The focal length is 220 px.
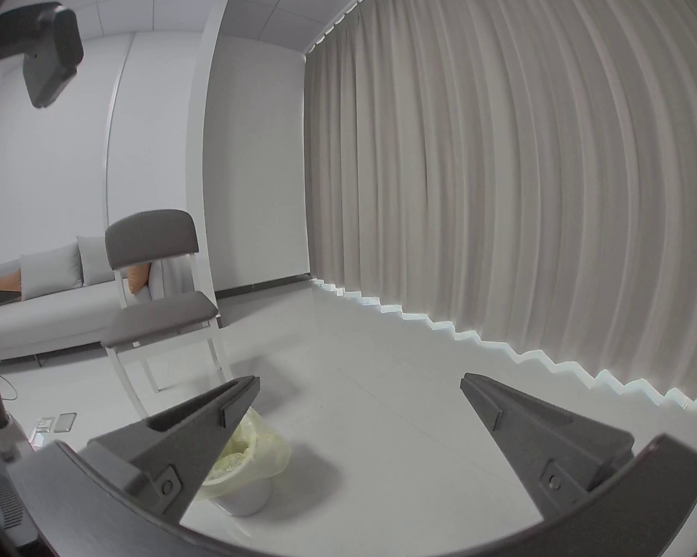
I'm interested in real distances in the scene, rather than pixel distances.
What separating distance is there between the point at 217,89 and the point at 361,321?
8.588 ft

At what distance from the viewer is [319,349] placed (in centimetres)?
119.2

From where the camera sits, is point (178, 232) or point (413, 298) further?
point (413, 298)

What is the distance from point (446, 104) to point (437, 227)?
76.3 centimetres

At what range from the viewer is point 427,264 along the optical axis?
4.465 feet

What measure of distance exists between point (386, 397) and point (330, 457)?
0.33m

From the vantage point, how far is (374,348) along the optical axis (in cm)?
117.5

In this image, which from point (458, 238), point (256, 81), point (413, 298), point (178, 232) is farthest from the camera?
point (256, 81)

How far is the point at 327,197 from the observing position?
2059 mm

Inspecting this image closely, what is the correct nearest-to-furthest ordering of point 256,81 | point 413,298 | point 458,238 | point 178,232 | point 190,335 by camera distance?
point 190,335 → point 178,232 → point 458,238 → point 413,298 → point 256,81

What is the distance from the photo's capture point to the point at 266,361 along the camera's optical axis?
1.09 meters

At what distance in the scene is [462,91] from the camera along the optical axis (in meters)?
0.86

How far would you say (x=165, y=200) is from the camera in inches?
59.35

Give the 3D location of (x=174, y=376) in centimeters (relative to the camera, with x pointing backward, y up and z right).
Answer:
(-90.8, -50.9, -90.3)

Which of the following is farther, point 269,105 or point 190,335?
point 269,105

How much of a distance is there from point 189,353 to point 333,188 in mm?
1722

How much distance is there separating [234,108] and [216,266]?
1.63 m

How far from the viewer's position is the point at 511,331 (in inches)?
37.78

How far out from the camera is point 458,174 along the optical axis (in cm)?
103.1

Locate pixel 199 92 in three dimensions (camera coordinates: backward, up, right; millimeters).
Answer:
(-1020, 1235, -1026)

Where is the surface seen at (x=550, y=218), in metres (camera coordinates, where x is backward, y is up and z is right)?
(-0.719, 0.256, 0.883)

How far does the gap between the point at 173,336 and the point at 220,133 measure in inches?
83.69
